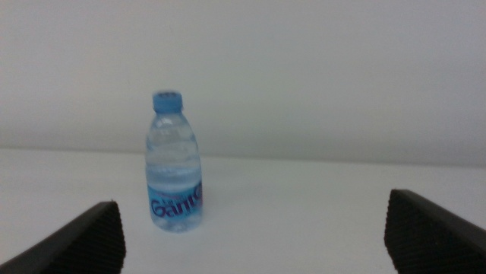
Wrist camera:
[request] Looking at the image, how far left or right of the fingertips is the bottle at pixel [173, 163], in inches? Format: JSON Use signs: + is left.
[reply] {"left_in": 3.3}
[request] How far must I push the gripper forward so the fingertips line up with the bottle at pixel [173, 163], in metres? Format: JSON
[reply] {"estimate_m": 0.254}
